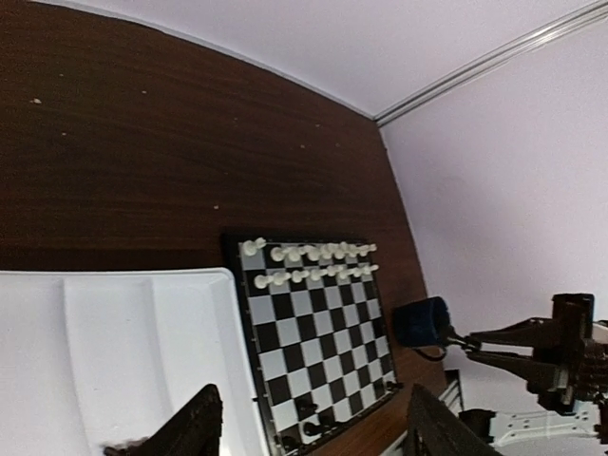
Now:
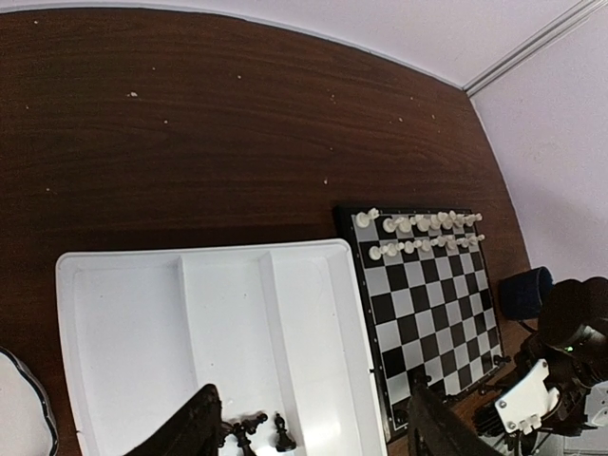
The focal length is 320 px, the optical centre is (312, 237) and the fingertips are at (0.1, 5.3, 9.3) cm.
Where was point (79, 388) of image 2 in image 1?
out of view
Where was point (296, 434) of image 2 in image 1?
out of view
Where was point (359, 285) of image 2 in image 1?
[241, 314]
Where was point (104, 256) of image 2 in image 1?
out of view
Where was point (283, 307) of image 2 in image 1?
[165, 334]
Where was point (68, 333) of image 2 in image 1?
out of view
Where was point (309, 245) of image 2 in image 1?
[191, 273]
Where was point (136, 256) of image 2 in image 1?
[18, 277]
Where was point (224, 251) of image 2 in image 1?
[106, 275]
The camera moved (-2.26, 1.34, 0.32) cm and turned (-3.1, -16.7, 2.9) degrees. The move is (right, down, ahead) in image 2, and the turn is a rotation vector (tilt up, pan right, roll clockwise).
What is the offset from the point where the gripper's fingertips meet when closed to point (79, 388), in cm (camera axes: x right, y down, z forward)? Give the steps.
In image 1: out of view, so can't triangulate
Depth: about 18.6 cm
Right of the camera: about -18.3 cm
Down from the camera: about 11.8 cm
Offset = (right, down, depth) - fingertips = (-18.3, 11.8, 18.6) - (0.1, 5.3, 9.3) = (-18.4, 6.5, 9.3) cm
Would closing now pinch that exact spot? no
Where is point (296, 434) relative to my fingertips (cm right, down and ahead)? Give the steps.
In image 1: out of view, so can't triangulate
Depth: about 26.2 cm
Right of the camera: about -1.4 cm
Down from the camera: about 18.5 cm
Offset = (right, down, depth) - fingertips = (-1.4, 18.5, 26.2) - (0.1, 5.3, 9.3) = (-1.5, 13.2, 16.9) cm
Would closing now pinch that exact spot? no
